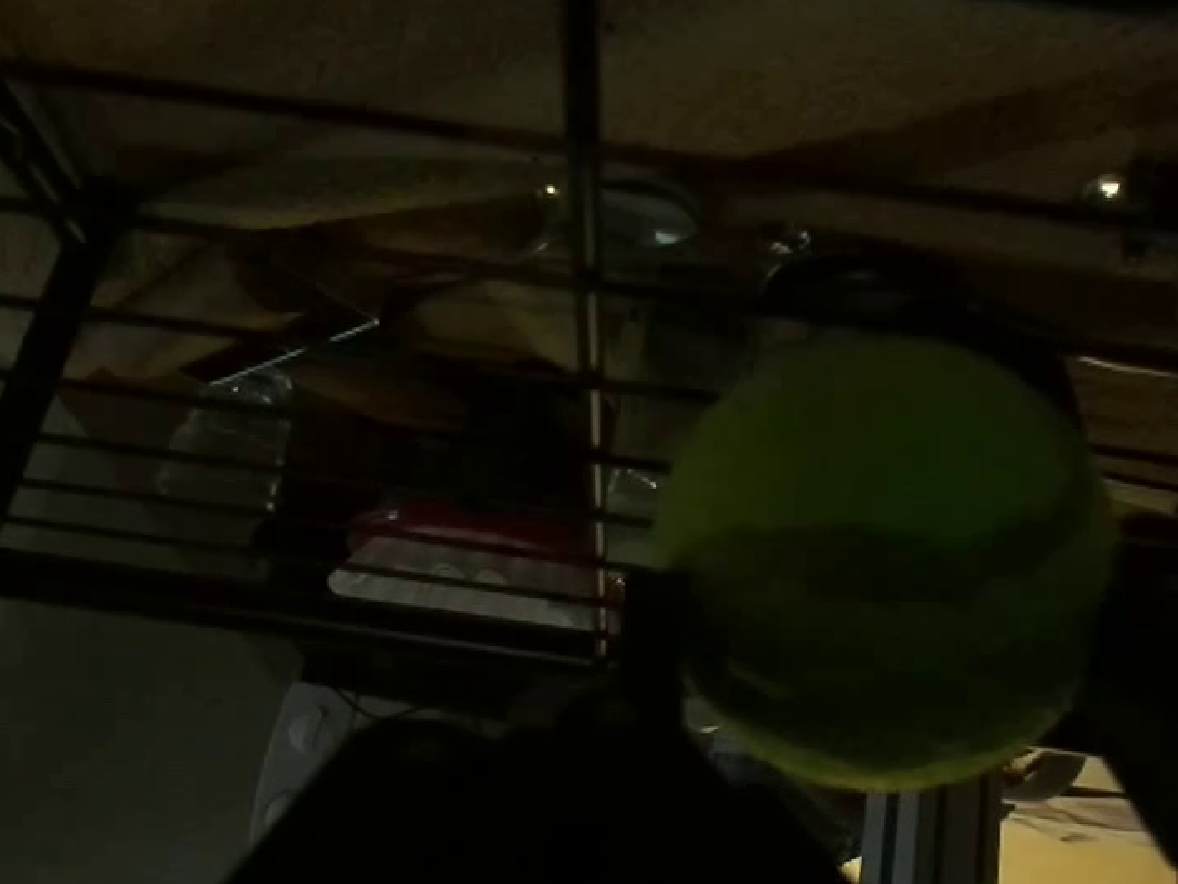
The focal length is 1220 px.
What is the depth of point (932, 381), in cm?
16.2
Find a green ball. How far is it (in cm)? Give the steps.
Pixel: (889, 559)
Edge pixels: (820, 785), (935, 341)
Size in pixels = √((935 − 820)² + (785 − 341)²) = 459 px
Physical size ≈ 6.2 cm
Distance from the camera = focal length × physical size / size in pixels = 1220 × 6.2 / 459 = 16.5 cm
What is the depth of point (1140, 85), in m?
0.29
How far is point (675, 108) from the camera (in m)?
0.32
